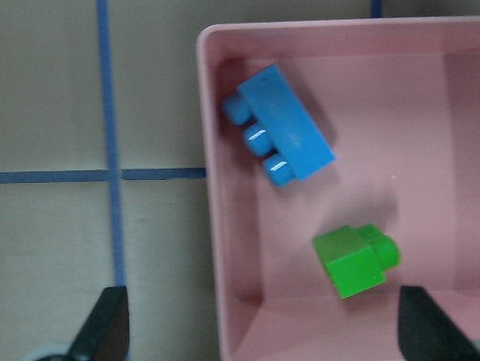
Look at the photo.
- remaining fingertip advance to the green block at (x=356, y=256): 7.2 inches
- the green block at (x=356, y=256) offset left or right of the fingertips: 3.3 inches right
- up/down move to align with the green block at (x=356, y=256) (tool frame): 2.4 inches down
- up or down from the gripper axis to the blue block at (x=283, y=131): Up
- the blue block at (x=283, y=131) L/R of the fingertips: Right
